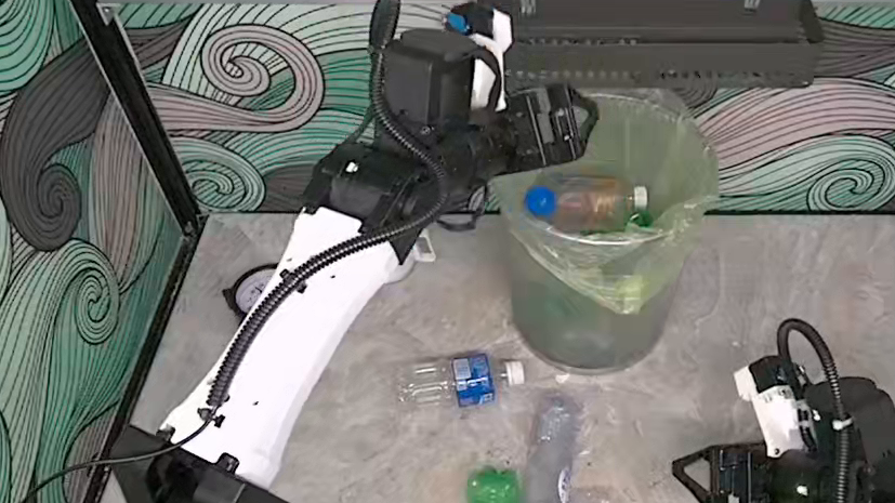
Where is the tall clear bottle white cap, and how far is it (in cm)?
(560, 426), 98.3 cm
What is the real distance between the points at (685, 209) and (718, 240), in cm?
37.9
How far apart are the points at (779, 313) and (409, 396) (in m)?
0.530
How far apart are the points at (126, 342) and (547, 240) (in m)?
0.645
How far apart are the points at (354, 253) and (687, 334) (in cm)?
67.9
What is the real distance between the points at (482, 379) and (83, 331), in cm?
50.9
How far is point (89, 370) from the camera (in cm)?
100.8
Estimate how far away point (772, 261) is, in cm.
118.3
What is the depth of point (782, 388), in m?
0.730
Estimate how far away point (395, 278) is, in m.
1.149
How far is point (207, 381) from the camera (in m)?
0.486
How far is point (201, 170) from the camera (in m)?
1.222
